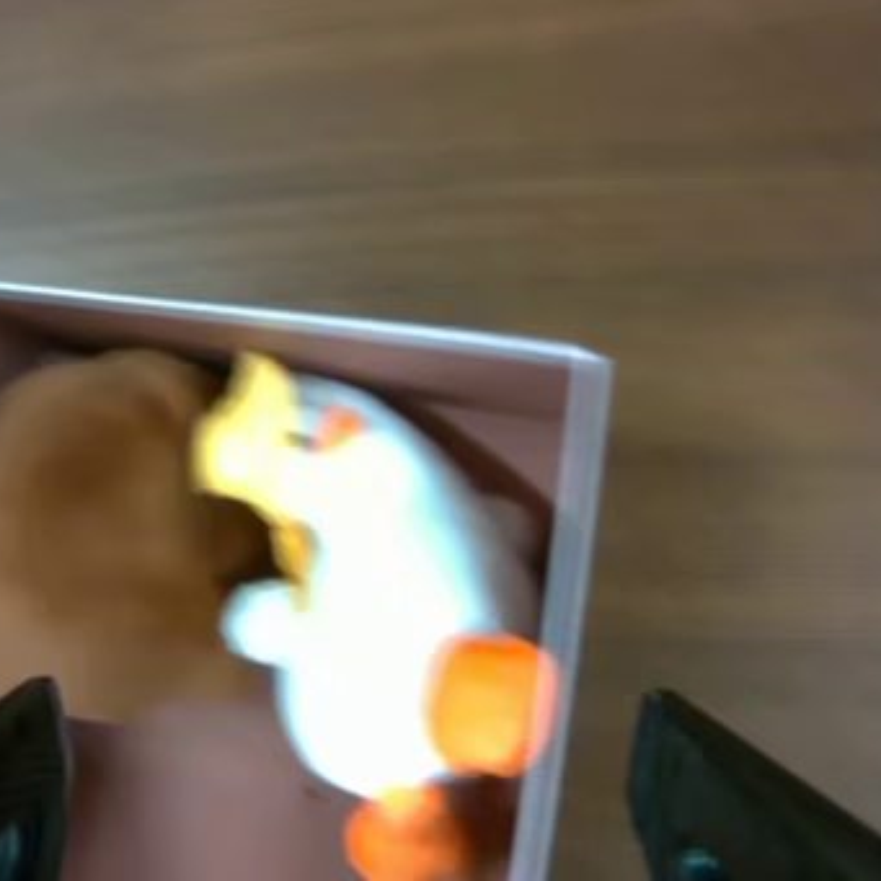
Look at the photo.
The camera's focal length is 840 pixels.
Please find the distance between the brown plush and the gripper's fingertips.
It measures 154 mm.
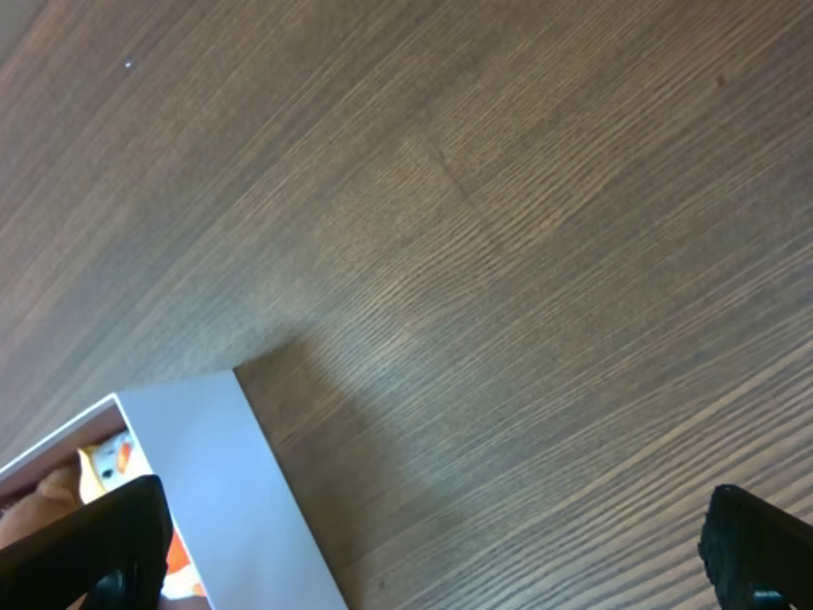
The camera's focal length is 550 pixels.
Please find the distance between the brown plush and the gripper's fingertips.
It measures 363 mm.
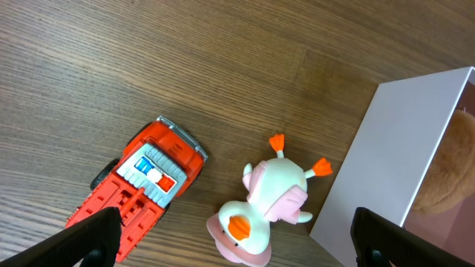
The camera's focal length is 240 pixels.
Please find the distance between the red toy truck and the gripper's fingertips.
It measures 90 mm.
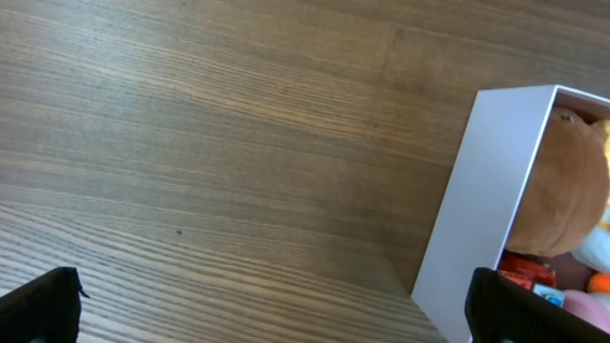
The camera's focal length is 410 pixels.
Please find the distance between the brown plush and the gripper's fingertips.
It measures 258 mm.
